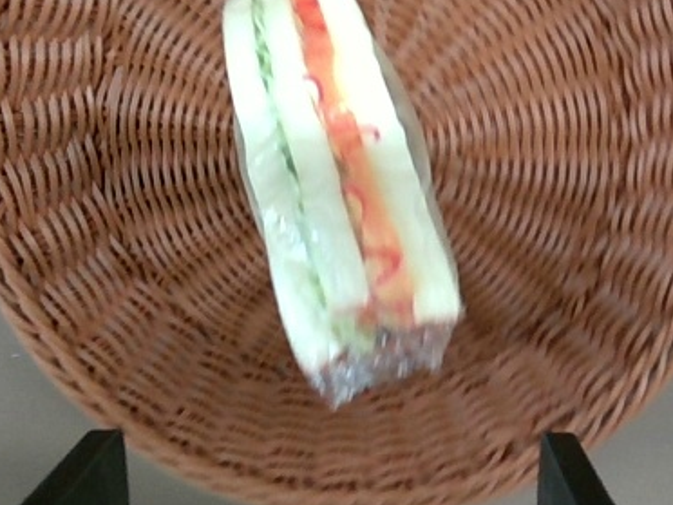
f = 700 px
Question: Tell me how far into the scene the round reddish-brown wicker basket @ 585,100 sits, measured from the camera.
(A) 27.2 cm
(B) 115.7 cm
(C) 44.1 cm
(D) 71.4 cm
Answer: A

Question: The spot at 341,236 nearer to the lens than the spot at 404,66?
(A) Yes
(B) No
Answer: A

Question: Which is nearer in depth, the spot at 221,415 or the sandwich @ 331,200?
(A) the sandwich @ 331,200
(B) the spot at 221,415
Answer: A

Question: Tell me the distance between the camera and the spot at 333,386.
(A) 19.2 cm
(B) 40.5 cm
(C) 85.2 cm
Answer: A

